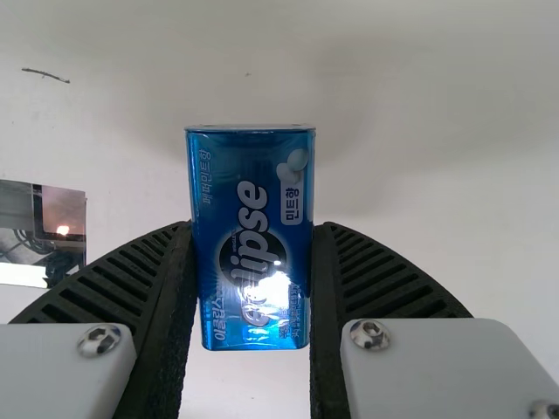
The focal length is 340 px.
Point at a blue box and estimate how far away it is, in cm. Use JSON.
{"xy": [251, 174], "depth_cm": 9.9}
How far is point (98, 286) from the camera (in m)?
0.082
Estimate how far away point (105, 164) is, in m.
0.175
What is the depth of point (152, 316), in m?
0.075
